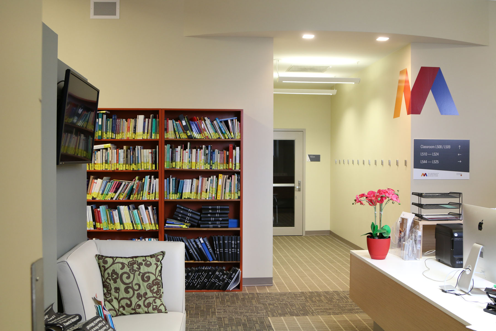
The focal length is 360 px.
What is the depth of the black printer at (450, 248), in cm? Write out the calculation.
Opposite edges: (451, 223), (451, 267)
Physical size ≈ 34.6 cm
Apparent size = 267 - 223 = 44 px
Depth = focal length · physical size / apparent size = 360 · 34.6 / 44 = 283.1 cm
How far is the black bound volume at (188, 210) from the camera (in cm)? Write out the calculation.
Opposite edges: (176, 205), (200, 214)
Physical size ≈ 32.2 cm
Apparent size = √((200 - 176)² + (214 - 205)²) = 26 px
Depth = focal length · physical size / apparent size = 360 · 32.2 / 26 = 445.8 cm
